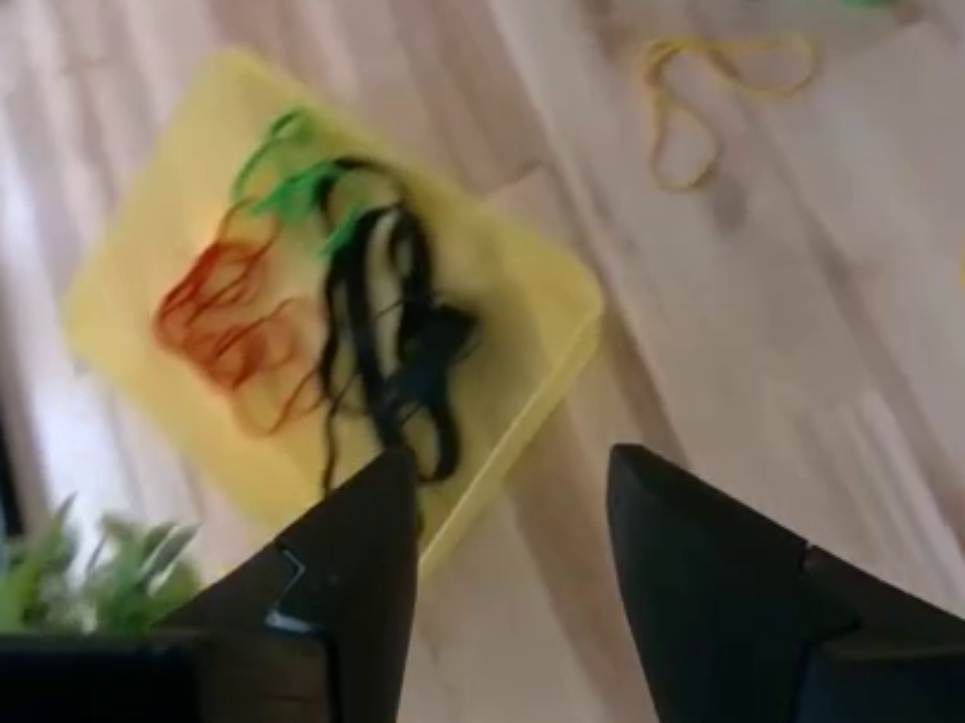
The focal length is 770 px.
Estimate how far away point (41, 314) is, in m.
0.519
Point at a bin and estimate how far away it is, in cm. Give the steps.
Pixel: (145, 297)
Opposite edges: (224, 488), (424, 169)
Apparent size = √((424 − 224)² + (488 − 169)²) = 377 px
Actual size ≈ 21.8 cm
Distance from the camera = focal length × actual size / apparent size = 770 × 21.8 / 377 = 44.5 cm
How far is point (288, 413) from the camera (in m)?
0.438
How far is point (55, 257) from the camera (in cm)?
51.9
